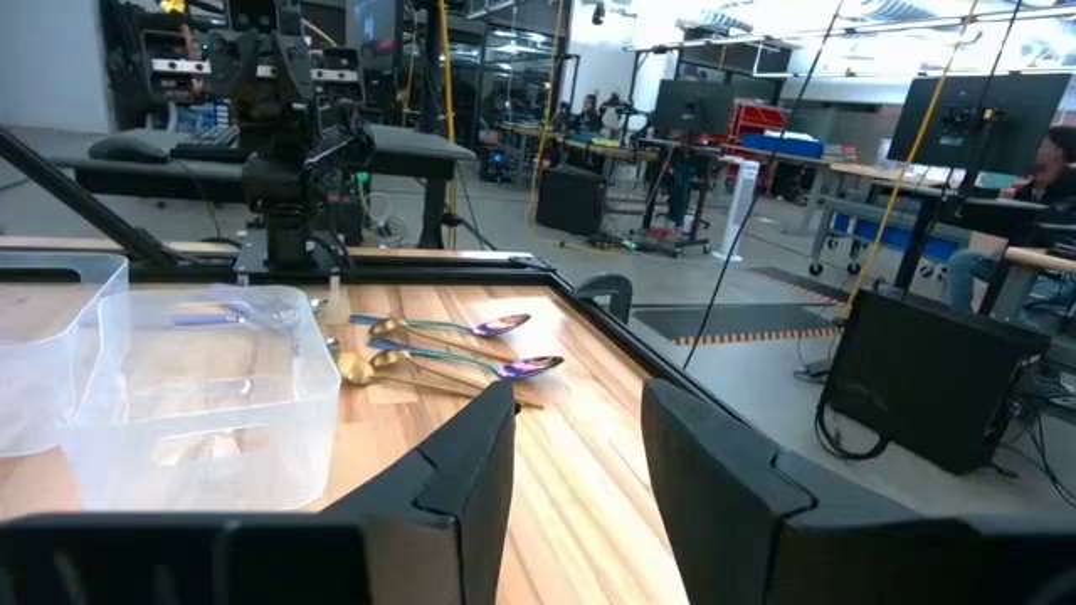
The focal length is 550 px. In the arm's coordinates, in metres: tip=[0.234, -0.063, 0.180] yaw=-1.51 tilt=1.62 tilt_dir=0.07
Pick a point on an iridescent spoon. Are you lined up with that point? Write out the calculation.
Iridescent spoon: pixel (525, 368)
Going straight down, the gripper lands: below the picture
Error right in the picture: about 0.002 m
Error up in the picture: about 0.397 m
Picture right, in the arm's axes = (cos(yaw), sin(yaw)) = (cos(-1.51), sin(-1.51)) = (0.061, -0.998)
Picture up, in the arm's axes = (-sin(yaw), cos(yaw)) = (0.998, 0.061)
Move = error right * picture right + error up * picture up = 0.002 * (0.061, -0.998) + 0.397 * (0.998, 0.061) = (0.396, 0.022) m
Goal = tip + move = (0.234, -0.063) + (0.396, 0.022) = (0.630, -0.041) m
Length of the move = sqrt(0.396^2 + 0.022^2) = 0.397 m
Lined up (within 0.02 m)? 0.397 >= 0.02, so no
